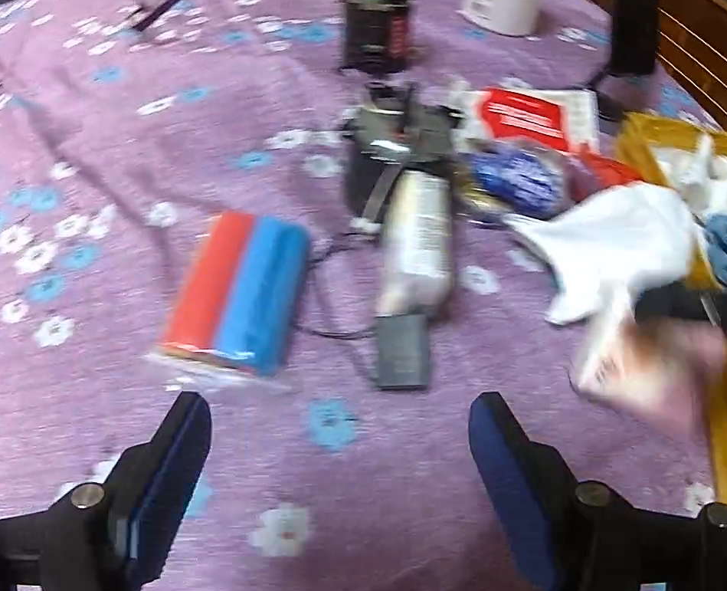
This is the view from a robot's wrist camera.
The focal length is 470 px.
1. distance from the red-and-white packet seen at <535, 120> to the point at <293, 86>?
0.177 m.
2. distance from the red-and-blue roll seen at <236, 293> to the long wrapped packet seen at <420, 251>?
0.084 m.
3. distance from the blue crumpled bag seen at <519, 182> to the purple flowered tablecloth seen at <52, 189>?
0.289 m.
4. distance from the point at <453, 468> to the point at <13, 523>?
0.169 m.
